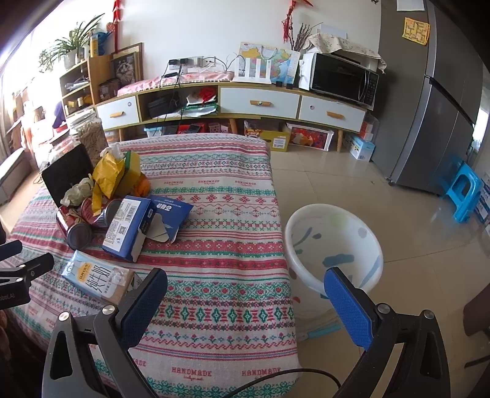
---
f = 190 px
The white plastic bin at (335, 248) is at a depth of 39 cm.
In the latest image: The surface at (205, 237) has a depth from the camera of 26 cm.
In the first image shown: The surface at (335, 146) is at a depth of 124 cm.
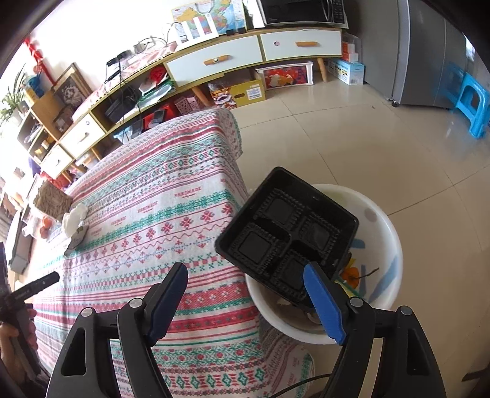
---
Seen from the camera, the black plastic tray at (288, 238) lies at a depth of 18 cm.
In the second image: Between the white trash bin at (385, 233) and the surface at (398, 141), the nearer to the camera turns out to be the white trash bin at (385, 233).
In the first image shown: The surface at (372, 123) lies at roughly 104 cm from the camera.
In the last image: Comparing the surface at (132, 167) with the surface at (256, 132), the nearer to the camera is the surface at (132, 167).
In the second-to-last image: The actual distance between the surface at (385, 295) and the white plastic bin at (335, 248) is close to 39 cm.
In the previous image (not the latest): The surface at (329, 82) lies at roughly 82 cm from the camera.
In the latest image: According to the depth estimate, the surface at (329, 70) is 95 cm from the camera.
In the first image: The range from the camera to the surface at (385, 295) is 50 cm.
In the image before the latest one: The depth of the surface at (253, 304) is 20 cm.
